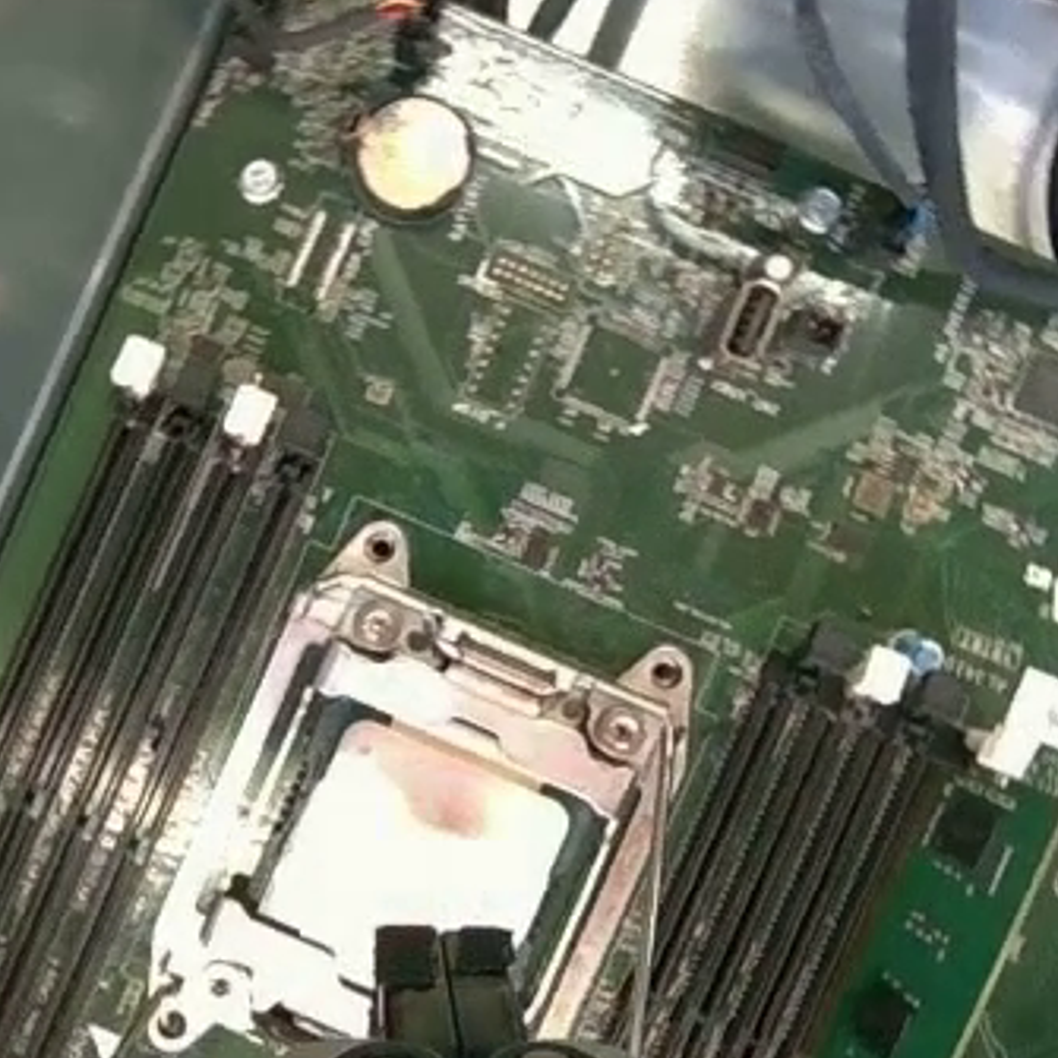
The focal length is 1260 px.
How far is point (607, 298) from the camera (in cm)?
22.6
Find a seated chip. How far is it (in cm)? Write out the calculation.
Position in the image: (427, 772)
Endpoints: (225, 765), (619, 928)
Span in pixels = sqrt((619 - 225)^2 + (928 - 765)^2) = 426 px
Physical span: about 7.6 cm
Depth = focal length * physical span / span in pixels = 1260 * 7.6 / 426 = 22.5 cm
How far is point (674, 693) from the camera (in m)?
0.223
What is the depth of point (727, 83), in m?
0.239
